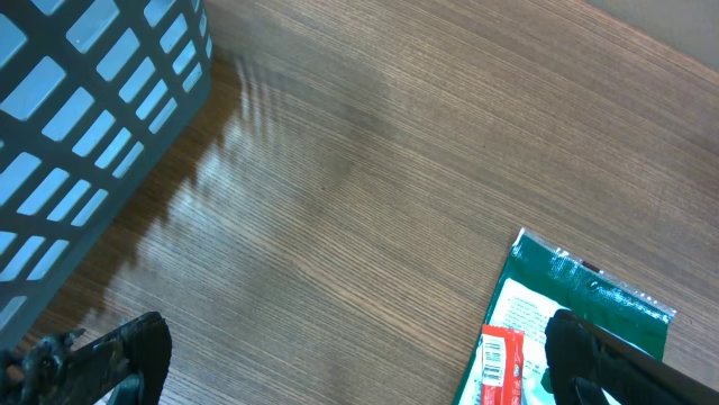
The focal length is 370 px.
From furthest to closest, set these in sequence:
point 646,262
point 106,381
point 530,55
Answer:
point 530,55, point 646,262, point 106,381

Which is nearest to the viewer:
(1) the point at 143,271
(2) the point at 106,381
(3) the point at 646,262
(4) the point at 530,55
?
(2) the point at 106,381

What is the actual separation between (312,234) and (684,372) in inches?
12.35

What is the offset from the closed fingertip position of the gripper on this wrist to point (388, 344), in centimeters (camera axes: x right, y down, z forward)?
(2.1, 7.0, 17.4)

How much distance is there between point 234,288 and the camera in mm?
268

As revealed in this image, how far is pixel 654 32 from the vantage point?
370 mm

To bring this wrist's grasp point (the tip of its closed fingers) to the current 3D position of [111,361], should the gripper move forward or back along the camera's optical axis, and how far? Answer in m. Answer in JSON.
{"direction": "back", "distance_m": 0.024}

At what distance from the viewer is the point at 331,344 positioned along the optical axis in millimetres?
265

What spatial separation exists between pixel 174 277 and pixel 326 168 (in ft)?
0.461

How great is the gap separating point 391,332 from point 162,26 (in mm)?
245

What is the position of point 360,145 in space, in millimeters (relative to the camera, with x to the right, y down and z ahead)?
(0, -49, 308)

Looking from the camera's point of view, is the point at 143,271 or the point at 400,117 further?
the point at 400,117

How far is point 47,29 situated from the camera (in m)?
0.138

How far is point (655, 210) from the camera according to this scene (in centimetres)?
32.1

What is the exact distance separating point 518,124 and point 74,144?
1.066 feet

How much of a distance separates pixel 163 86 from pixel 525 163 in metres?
0.286

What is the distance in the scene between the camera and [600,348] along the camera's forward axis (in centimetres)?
7.5

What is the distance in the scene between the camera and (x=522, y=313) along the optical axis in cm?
28.5

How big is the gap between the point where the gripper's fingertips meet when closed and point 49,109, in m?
0.163

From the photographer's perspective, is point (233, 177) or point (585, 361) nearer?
point (585, 361)

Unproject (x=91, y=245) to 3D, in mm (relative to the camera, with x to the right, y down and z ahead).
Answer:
(-196, 31, 264)

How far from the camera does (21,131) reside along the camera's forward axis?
148 millimetres

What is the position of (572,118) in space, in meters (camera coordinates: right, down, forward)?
(0.197, -0.079, 0.337)

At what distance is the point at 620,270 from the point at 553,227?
6.6cm

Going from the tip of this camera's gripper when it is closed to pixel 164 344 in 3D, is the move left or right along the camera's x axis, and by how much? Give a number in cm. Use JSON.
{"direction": "left", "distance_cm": 4.8}

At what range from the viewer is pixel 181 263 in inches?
10.59

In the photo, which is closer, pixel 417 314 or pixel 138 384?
pixel 138 384
